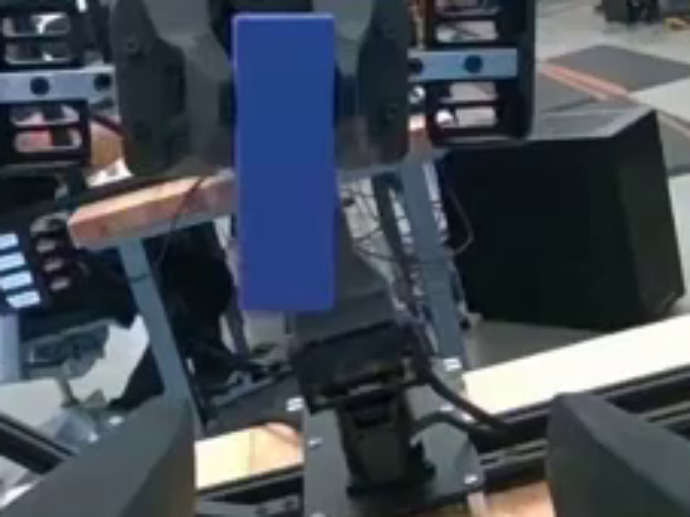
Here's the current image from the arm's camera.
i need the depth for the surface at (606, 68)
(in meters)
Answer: Along the camera's viewing axis, the surface at (606, 68) is 5.50 metres out.
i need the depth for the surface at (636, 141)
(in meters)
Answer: Along the camera's viewing axis, the surface at (636, 141) is 2.57 metres out.
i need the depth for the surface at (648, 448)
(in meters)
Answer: Along the camera's viewing axis, the surface at (648, 448) is 0.09 metres out.
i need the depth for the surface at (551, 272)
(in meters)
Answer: Along the camera's viewing axis, the surface at (551, 272) is 2.71 metres out.
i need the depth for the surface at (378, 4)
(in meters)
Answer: Along the camera's viewing axis, the surface at (378, 4) is 0.28 metres out.
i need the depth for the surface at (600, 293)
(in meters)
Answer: Along the camera's viewing axis, the surface at (600, 293) is 2.64 metres out.
